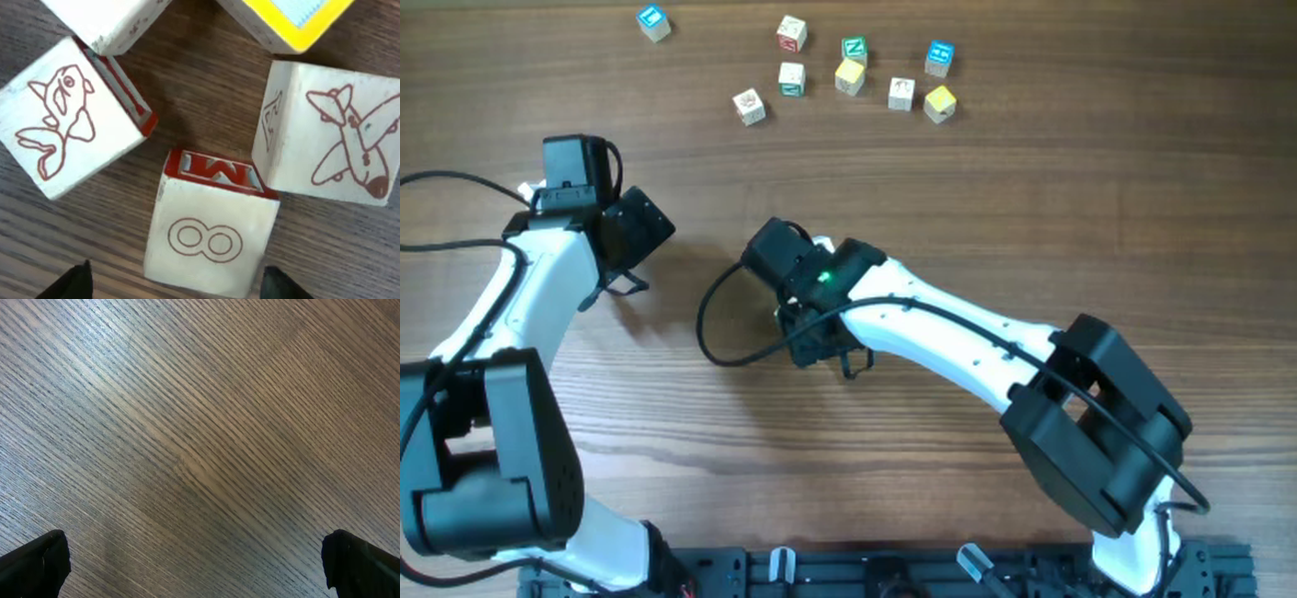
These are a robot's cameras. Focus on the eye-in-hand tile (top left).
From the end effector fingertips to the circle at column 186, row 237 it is 15 mm.
